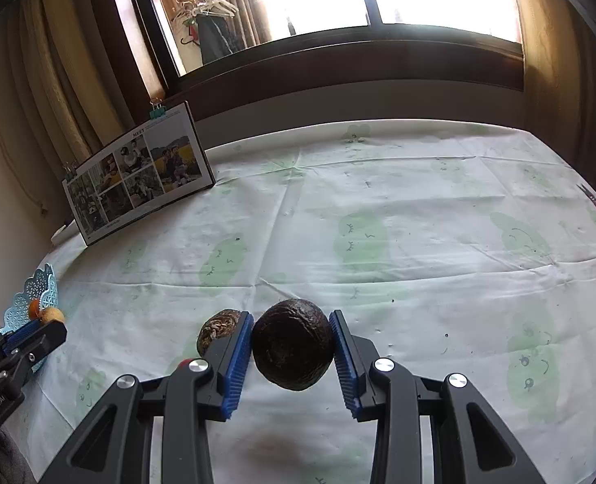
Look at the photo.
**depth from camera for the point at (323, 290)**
171 mm.

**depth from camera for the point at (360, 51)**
484 mm.

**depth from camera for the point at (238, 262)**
214 mm.

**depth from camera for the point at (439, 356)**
114 mm.

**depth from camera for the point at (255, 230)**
242 mm.

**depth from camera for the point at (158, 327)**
178 mm.

